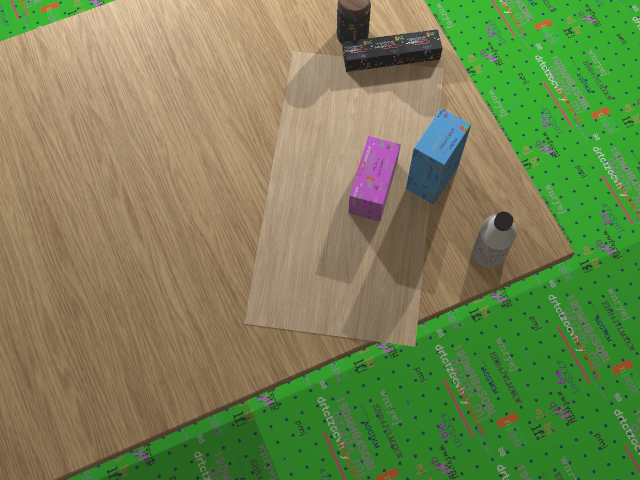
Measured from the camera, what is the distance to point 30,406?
1.513 meters

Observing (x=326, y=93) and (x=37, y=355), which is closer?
(x=37, y=355)

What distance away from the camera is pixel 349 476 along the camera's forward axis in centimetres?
224.7

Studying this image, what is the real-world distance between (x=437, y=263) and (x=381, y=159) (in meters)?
0.211

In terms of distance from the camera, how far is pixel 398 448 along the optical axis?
2273mm

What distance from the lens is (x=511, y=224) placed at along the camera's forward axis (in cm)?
147.7

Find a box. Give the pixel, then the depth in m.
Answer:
(392, 50), 1.730 m

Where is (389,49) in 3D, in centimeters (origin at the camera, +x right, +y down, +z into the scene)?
(13.4, -36.6, 173.1)

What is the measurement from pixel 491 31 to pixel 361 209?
4.432 ft

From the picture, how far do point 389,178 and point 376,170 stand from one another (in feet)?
0.090

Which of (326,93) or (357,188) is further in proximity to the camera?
(326,93)

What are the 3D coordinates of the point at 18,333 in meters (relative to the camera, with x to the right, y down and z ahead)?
(-0.522, 0.162, 1.561)

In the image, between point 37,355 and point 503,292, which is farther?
point 503,292

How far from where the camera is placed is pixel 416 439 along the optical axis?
7.484 feet

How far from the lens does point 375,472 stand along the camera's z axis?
2.251 meters

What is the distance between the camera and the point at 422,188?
162.1 cm

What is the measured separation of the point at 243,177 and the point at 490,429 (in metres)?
1.034

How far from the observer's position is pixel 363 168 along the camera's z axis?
1596mm
